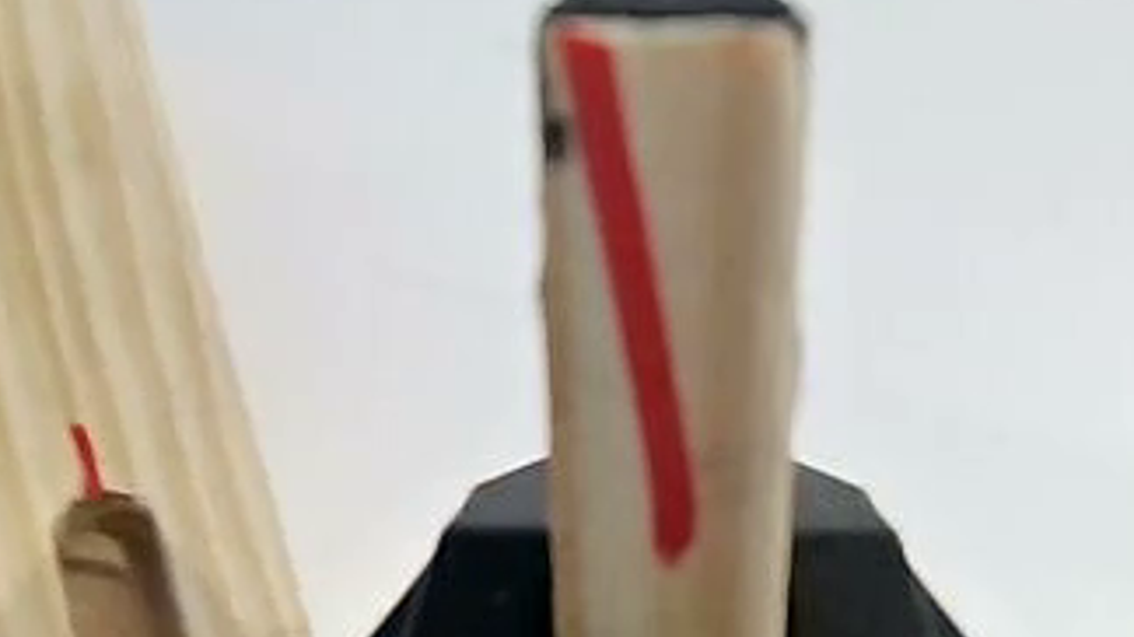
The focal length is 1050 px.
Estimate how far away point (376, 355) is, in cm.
17.9
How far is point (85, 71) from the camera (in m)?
0.168
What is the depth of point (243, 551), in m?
0.141
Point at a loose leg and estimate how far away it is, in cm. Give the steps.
Pixel: (673, 635)
Endpoints: (558, 626), (782, 626)
Span in pixels = 782 - 558 = 224 px
Actual span: about 1.3 cm
Depth = focal length * actual span / span in pixels = 1050 * 1.3 / 224 = 6.1 cm
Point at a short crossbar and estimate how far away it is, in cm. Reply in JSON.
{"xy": [673, 285], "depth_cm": 5.4}
